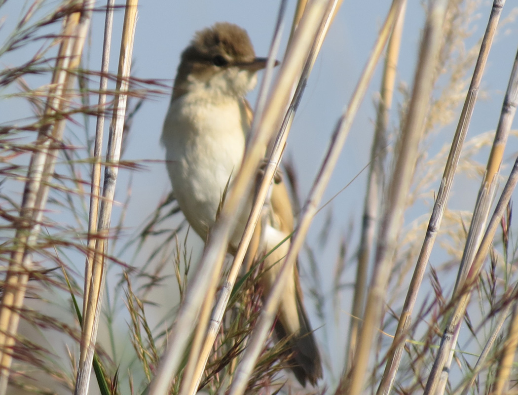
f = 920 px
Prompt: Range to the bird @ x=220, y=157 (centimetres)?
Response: Approx. 43.9 cm

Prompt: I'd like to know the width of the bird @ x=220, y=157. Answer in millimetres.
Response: Approx. 51 mm

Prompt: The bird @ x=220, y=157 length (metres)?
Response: Approx. 0.177 m

